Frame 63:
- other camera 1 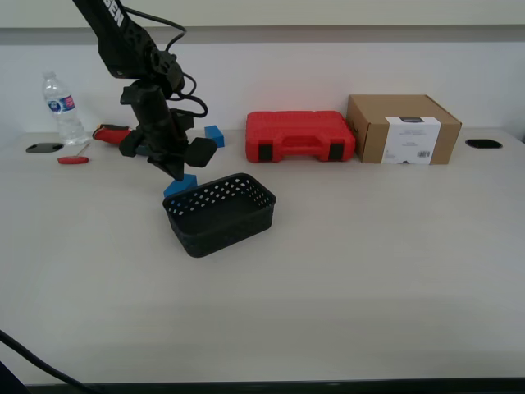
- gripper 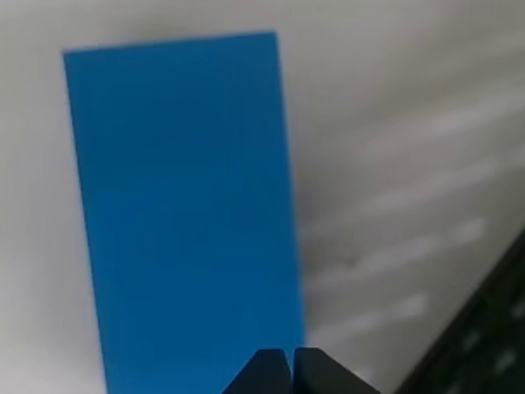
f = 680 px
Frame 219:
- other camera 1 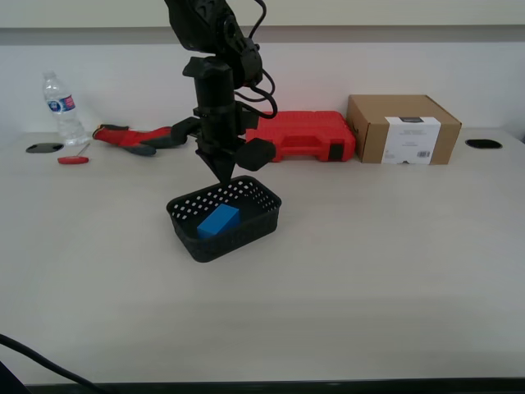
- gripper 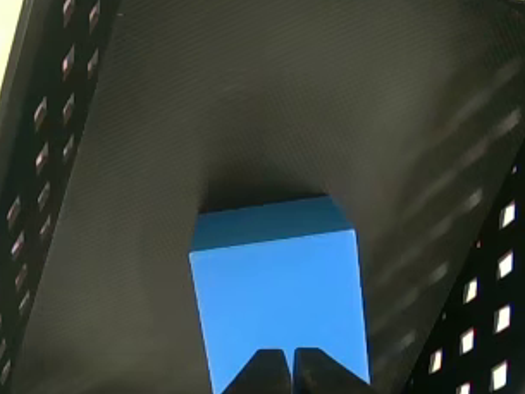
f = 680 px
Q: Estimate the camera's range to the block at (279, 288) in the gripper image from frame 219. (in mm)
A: 162
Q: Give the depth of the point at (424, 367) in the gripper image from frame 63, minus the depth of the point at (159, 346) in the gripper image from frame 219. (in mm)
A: -31
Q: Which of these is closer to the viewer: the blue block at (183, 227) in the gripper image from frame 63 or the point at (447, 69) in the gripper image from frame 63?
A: blue block at (183, 227) in the gripper image from frame 63
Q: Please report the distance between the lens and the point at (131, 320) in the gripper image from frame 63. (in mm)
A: 124
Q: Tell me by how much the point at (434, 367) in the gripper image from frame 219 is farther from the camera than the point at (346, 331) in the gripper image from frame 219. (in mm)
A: 38
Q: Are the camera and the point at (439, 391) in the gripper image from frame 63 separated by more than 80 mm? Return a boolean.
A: True
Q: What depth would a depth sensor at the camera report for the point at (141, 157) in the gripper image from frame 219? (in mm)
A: 196
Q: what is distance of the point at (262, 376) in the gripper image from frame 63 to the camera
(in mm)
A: 89
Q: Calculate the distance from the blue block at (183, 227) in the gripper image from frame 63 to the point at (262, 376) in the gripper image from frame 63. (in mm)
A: 44
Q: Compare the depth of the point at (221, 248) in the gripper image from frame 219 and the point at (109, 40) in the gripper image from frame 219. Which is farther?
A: point at (109, 40) in the gripper image from frame 219
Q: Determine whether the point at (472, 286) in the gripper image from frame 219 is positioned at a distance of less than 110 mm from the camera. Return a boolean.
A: False
